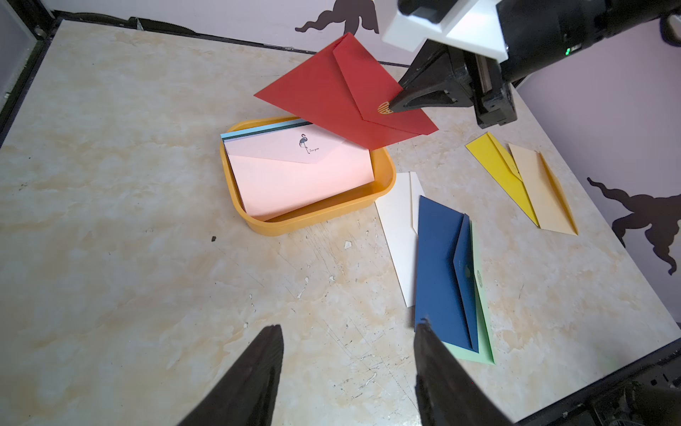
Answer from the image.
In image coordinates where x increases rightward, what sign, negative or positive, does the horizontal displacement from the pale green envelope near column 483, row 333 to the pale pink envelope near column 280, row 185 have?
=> Negative
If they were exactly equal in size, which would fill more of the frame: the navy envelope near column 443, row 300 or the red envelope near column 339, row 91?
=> The red envelope
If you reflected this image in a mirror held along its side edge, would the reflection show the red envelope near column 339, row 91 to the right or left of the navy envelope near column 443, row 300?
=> Right
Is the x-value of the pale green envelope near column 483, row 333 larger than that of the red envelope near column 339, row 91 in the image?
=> Yes
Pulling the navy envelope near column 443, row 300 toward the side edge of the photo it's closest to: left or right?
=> Right
